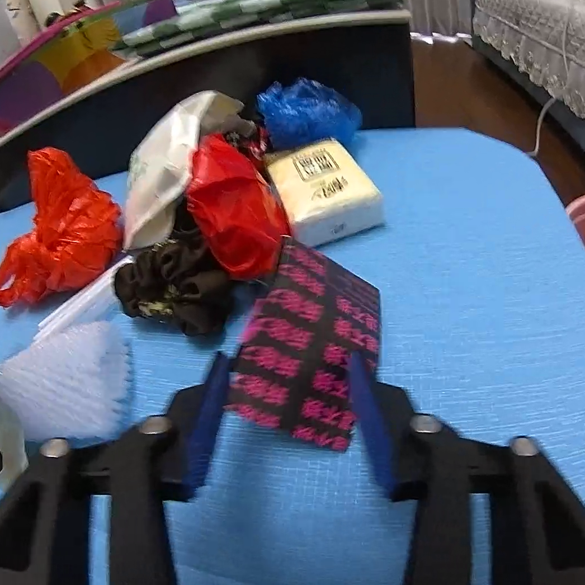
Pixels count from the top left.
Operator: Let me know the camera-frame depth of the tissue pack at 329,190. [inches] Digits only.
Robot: 7.1
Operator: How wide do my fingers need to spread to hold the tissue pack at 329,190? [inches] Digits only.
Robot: 2.0
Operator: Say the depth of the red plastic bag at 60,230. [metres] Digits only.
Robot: 0.193
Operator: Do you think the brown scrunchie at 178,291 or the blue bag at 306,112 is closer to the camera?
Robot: brown scrunchie
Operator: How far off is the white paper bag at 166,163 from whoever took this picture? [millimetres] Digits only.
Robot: 174
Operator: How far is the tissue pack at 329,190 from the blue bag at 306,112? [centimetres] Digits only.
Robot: 6.4
